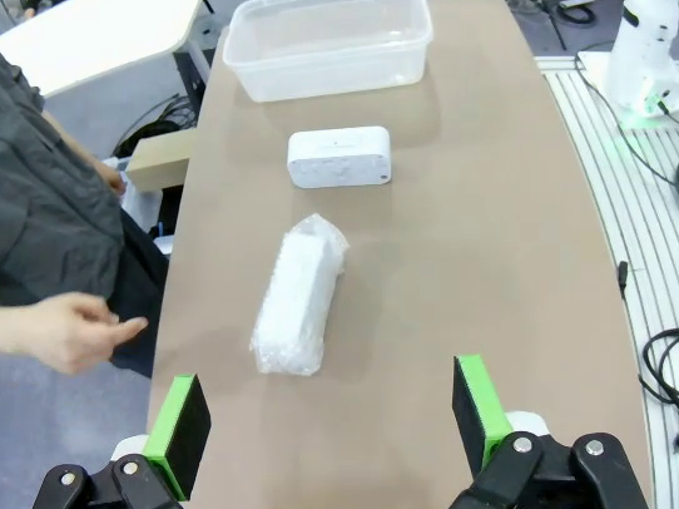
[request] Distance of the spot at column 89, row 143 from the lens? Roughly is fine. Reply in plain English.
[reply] Maybe 220 cm.
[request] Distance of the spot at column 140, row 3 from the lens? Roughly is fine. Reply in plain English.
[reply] Maybe 106 cm.
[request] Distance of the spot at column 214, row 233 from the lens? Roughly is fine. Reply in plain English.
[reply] Maybe 63 cm.
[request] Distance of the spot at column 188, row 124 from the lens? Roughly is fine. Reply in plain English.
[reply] Maybe 205 cm.
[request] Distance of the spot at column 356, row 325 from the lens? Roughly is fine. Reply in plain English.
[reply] Maybe 53 cm.
